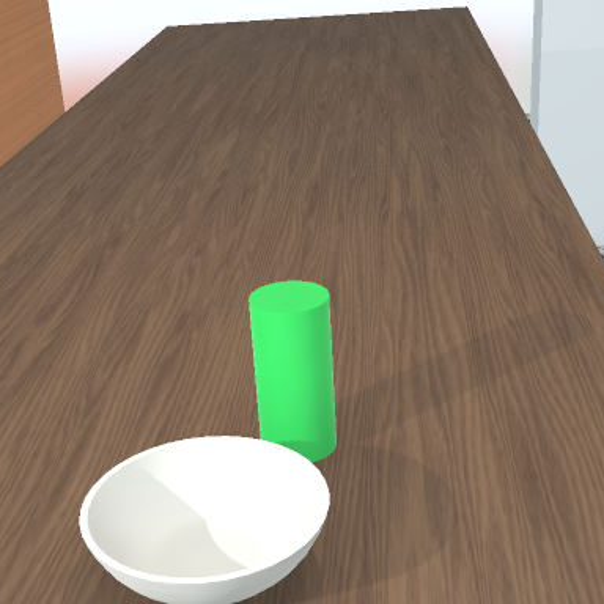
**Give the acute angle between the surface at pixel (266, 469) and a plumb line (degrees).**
28

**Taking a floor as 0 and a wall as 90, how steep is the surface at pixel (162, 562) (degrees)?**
0

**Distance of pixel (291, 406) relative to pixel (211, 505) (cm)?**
5.8

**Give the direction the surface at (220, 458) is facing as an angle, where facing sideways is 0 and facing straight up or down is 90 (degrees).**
26

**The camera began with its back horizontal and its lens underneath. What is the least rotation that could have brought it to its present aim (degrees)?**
66

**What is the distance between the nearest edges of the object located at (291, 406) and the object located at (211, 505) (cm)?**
2.9

